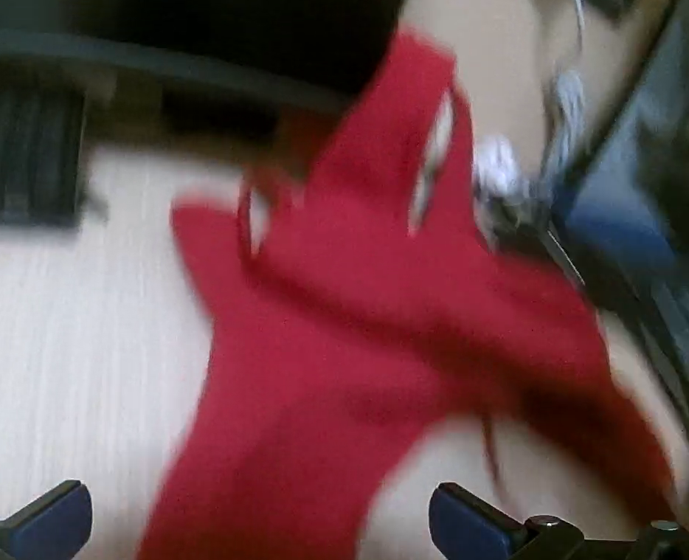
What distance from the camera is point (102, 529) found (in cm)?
19.3

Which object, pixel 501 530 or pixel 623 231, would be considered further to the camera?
pixel 623 231

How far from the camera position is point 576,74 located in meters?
0.625

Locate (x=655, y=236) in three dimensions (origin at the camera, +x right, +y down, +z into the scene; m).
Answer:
(0.331, -0.056, 0.521)

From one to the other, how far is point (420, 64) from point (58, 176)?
0.855ft

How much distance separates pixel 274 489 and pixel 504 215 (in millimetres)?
438

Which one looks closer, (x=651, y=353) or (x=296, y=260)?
(x=296, y=260)

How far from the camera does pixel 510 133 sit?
0.660 metres

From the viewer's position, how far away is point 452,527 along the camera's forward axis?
121 millimetres

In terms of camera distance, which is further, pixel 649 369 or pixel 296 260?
pixel 649 369

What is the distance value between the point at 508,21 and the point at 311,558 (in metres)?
0.580

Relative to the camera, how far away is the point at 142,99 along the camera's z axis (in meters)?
0.452

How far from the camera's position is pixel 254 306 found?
306 millimetres

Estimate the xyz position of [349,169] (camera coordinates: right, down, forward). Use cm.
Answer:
(0.5, -8.1, 40.3)

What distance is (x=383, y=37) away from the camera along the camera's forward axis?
1.228 feet

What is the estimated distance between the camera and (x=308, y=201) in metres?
0.390

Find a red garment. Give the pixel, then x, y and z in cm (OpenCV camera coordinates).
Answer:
[330, 325], at (-0.8, 2.5, 31.1)

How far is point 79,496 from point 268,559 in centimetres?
12.2
